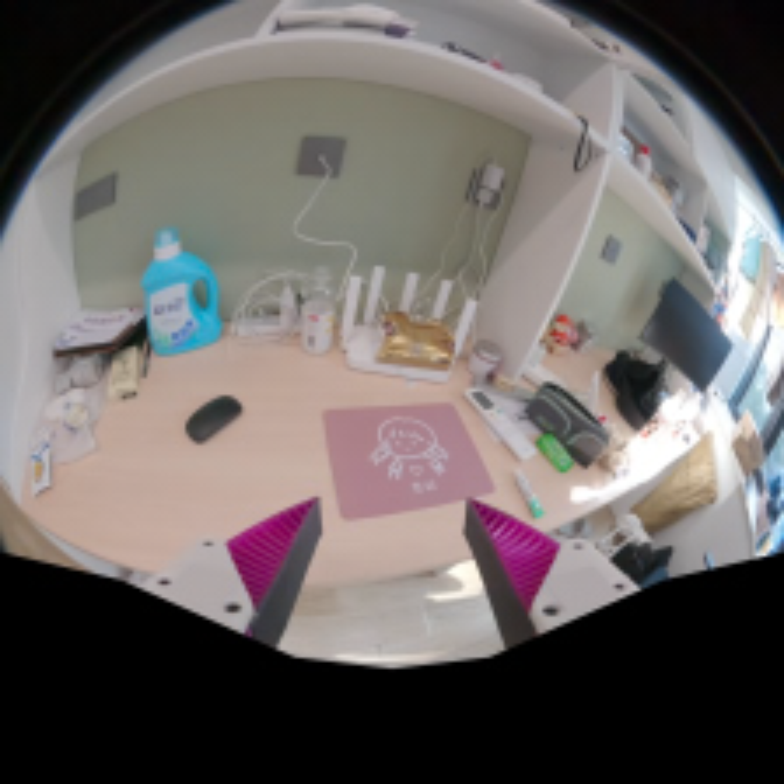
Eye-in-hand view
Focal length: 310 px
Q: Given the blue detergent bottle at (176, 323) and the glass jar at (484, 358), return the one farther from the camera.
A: The more distant is the glass jar.
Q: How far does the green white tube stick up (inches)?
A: It's 0.7 inches tall.
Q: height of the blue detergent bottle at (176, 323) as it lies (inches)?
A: It stands 10.1 inches high.
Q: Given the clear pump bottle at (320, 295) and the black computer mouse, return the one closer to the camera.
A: The black computer mouse is closer.
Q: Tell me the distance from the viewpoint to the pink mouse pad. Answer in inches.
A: Somewhere near 19.2 inches.
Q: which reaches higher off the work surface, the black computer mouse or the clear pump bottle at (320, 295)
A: The clear pump bottle is taller.
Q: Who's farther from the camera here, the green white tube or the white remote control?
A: The white remote control, it's more distant.
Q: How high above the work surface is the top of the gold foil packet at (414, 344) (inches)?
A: It reaches 4.4 inches.
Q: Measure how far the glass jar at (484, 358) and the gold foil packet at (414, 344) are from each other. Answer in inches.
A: Looks like 6.9 inches.
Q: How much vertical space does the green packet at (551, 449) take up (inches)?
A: It stands 0.9 inches high.
